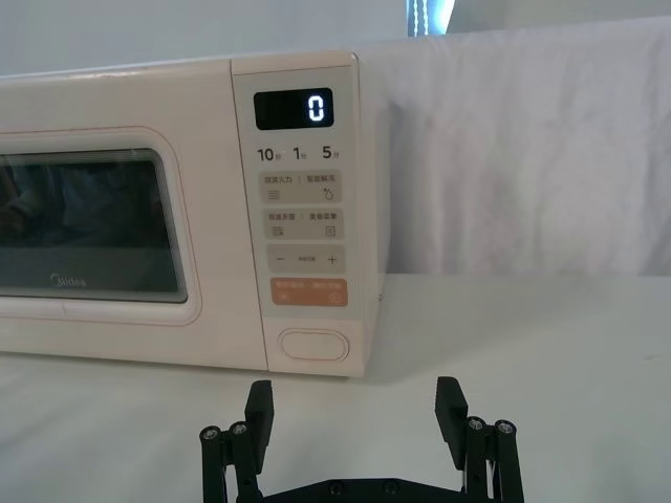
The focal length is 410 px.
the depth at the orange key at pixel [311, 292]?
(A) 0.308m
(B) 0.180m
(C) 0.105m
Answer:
(A)
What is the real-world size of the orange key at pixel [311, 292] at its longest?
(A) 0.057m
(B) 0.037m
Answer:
(A)
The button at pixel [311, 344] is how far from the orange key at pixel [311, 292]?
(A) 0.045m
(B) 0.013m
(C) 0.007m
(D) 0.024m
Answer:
(A)
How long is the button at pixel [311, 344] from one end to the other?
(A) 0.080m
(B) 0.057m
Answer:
(B)
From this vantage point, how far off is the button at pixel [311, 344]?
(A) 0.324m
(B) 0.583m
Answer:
(A)
